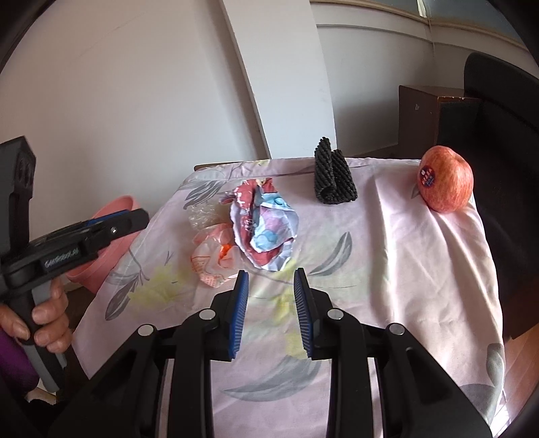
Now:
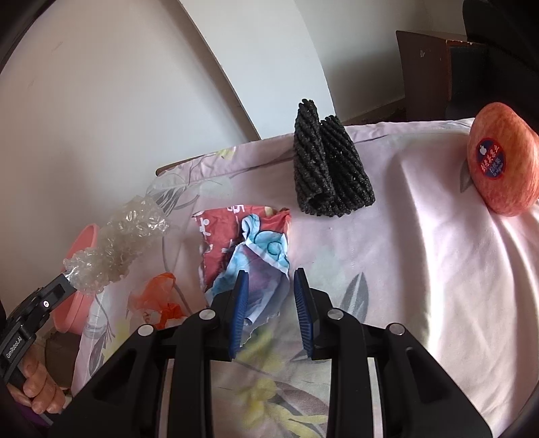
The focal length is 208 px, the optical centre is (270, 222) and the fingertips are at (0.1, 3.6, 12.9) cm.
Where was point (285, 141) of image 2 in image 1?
[305, 161]
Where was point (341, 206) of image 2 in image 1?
[338, 198]
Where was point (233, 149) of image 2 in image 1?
[268, 161]
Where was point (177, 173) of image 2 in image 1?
[219, 170]
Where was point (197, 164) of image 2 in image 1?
[238, 166]
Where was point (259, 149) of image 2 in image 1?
[287, 163]
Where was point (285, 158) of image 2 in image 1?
[305, 172]
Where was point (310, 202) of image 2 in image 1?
[321, 193]
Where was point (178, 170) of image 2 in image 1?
[220, 169]
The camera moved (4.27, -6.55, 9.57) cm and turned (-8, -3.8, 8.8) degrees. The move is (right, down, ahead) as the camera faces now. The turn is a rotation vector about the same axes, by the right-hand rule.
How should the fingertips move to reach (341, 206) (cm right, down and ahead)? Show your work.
In image 1: (338, 198)
Lens distortion: small
Corrected for the turn = (338, 198) rotated by (8, 3.8, -8.8) degrees = (349, 155)
Parallax in y = 155 - 206 = -51 px
Pixels from centre = 155 - 222 = -67 px
Depth = (focal length * move down - pixels from centre * move ahead) / parallax = (208 * (-6.55) - (-67) * 9.57) / (-51) = (-1362.4 - (-641.19)) / (-51) = -721.21 / (-51) = 14.1 cm
Right of the camera ≈ 5.0 cm
Down from the camera ≈ -1.1 cm
Offset = (right, down, depth) - fingertips = (5.0, -1.1, 14.1) - (0.1, 3.6, 12.9) = (4.9, -4.7, 1.2) cm
Is that point where the fingertips would close? no
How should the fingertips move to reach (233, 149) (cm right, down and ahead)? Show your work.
In image 1: (268, 161)
Lens distortion: small
Corrected for the turn = (268, 161) rotated by (8, 3.8, -8.8) degrees = (270, 128)
Parallax in x = 270 - 233 = 37 px
Pixels from centre = 270 - 270 = 0 px
Depth = (focal length * move right - pixels from centre * move ahead) / parallax = (208 * 4.27 - 0 * 9.57) / 37 = (888.16 - 0) / 37 = 888.16 / 37 = 24.0 cm
Right of the camera ≈ -4.5 cm
Down from the camera ≈ -8.9 cm
Offset = (right, down, depth) - fingertips = (-4.5, -8.9, 24.0) - (0.1, 3.6, 12.9) = (-4.6, -12.5, 11.1) cm
Is that point where the fingertips would close? no
